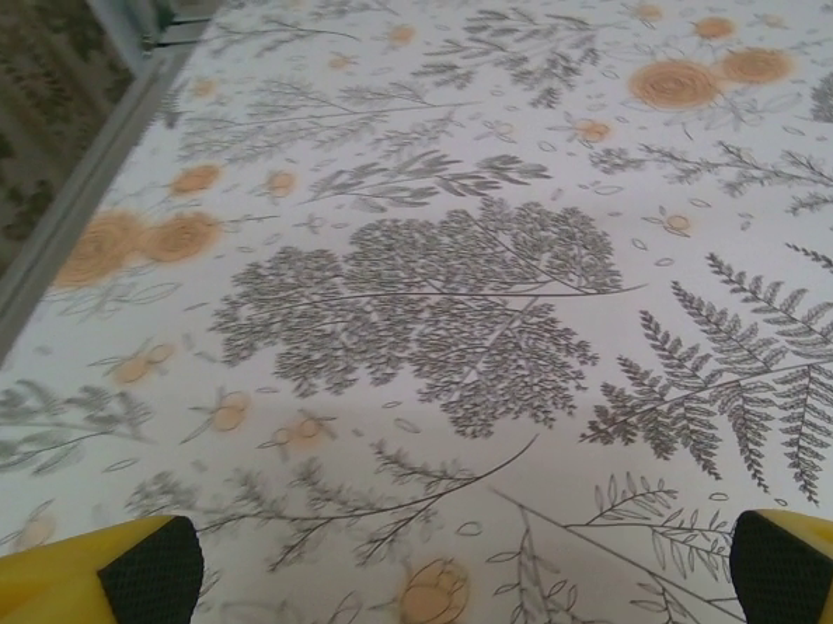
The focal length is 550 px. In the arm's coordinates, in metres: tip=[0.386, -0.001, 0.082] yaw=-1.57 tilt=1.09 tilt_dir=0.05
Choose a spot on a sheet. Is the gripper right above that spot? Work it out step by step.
Sheet: pixel (459, 302)
Going straight down, the gripper lands at: (487, 608)
Offset right in the image ≈ -0.006 m
Offset up in the image ≈ 0.105 m
Image right, in the arm's axes = (cos(yaw), sin(yaw)) = (cos(-1.57), sin(-1.57)) = (0.001, -1.000)
Image up, in the arm's axes = (-sin(yaw), cos(yaw)) = (1.000, 0.001)
Move = offset right × image right + offset up × image up = -0.006 × (0.001, -1.000) + 0.105 × (1.000, 0.001) = (0.105, 0.006) m
Target = tip + move = (0.386, -0.001) + (0.105, 0.006) = (0.491, 0.005) m
Length of the move = √(0.105² + 0.006²) = 0.105 m
Lined up (within 0.02 m)? 0.105 ≥ 0.02, so no
